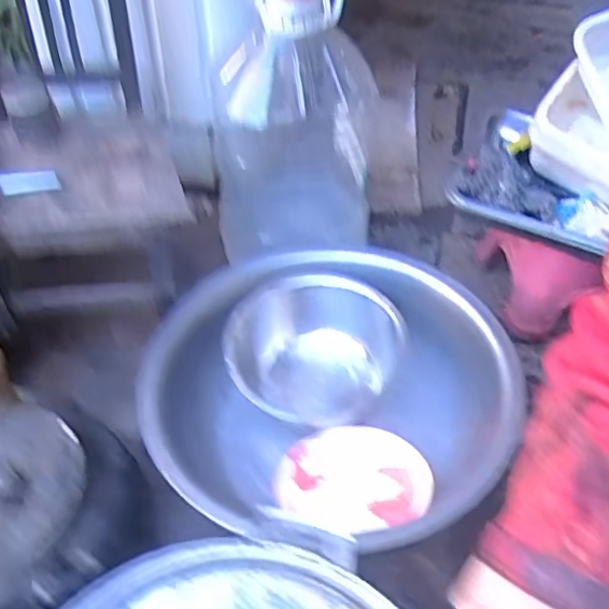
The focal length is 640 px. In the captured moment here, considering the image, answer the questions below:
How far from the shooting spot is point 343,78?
0.99m

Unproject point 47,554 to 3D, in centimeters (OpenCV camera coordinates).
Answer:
(-26.9, 26.3, 66.9)

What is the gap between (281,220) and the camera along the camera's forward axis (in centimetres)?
108.7

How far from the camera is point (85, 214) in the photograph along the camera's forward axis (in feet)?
2.75

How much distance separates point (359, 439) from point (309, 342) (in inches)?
8.66

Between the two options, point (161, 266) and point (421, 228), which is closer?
point (161, 266)

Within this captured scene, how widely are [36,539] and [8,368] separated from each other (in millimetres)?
356

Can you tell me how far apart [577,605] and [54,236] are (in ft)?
2.41

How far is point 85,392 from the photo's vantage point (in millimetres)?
1003

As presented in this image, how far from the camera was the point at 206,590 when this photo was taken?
2.124 ft

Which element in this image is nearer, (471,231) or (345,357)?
(345,357)

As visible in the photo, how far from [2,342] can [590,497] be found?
33.75 inches

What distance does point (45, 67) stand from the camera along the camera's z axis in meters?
0.98

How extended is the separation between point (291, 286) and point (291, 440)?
245 millimetres

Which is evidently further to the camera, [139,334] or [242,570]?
[139,334]

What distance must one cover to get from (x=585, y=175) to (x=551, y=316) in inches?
8.74

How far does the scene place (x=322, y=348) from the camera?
3.500 feet

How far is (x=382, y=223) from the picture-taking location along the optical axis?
1.22 m

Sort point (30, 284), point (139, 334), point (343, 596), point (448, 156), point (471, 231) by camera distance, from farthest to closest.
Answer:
1. point (448, 156)
2. point (471, 231)
3. point (139, 334)
4. point (30, 284)
5. point (343, 596)

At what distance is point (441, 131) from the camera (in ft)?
4.95

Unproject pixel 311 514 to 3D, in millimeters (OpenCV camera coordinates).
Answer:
(9, 280, 849)

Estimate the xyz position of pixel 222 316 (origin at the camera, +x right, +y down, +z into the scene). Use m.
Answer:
(-0.122, 0.018, 0.941)

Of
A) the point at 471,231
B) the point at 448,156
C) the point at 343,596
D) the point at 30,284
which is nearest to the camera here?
the point at 343,596
